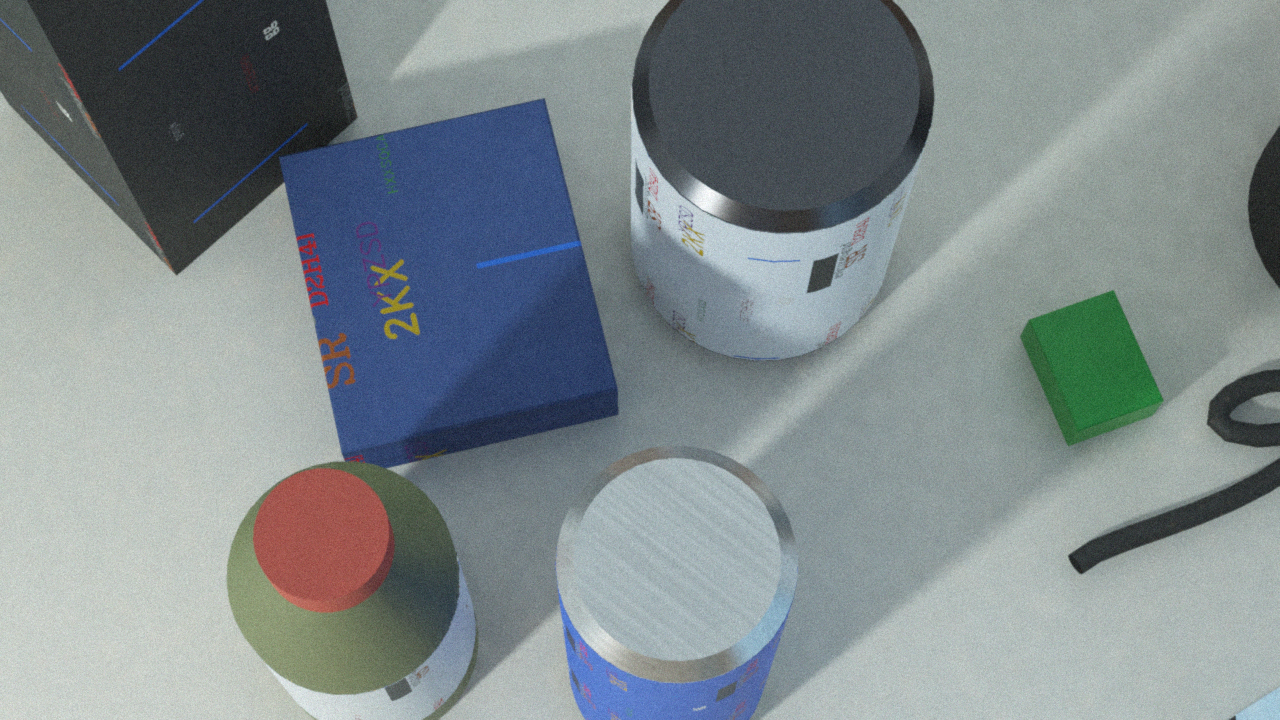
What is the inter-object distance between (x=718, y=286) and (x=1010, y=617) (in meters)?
0.125

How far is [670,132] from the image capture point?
56.2 centimetres

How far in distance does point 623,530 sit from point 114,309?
22.0cm

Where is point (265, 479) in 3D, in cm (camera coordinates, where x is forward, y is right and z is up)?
(64.9, -10.4, -3.3)

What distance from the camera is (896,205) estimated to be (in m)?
0.580

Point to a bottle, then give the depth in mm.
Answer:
[354,595], 515 mm

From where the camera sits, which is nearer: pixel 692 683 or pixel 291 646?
pixel 692 683

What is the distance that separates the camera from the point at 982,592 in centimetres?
64.0

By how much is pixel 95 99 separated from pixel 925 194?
24.5 centimetres

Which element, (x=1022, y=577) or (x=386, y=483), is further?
(x=1022, y=577)

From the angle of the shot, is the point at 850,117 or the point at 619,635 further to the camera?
the point at 850,117

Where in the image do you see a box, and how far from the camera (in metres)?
[448, 286], 0.639 metres

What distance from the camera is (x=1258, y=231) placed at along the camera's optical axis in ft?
2.186

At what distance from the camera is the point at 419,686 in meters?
0.575

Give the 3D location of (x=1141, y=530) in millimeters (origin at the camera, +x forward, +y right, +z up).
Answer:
(639, 137, -47)

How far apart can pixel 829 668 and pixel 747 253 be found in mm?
127

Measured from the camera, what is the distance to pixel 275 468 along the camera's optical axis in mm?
650

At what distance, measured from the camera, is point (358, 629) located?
20.91 inches

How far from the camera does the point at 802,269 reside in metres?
0.585
